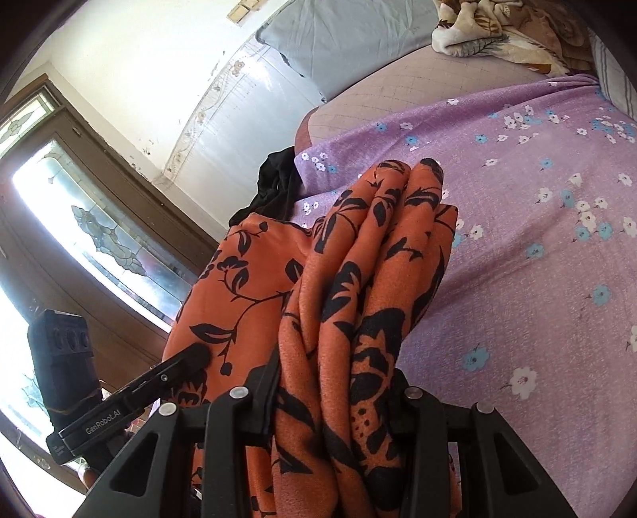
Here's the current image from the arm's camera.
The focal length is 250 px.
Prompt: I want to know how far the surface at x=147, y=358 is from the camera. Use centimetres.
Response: Roughly 88 cm.

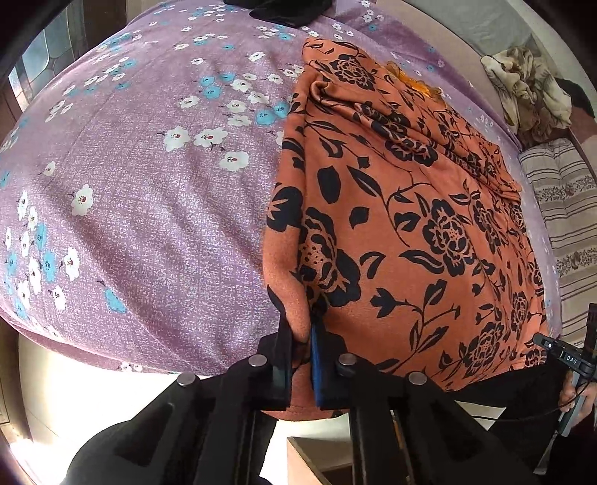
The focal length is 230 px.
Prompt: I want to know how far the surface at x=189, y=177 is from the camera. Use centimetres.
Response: Roughly 13 cm.

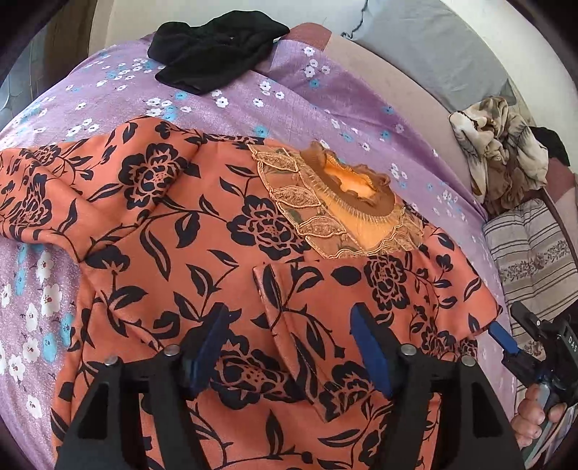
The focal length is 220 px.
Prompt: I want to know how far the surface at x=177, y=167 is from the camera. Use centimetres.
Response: Roughly 17 cm.

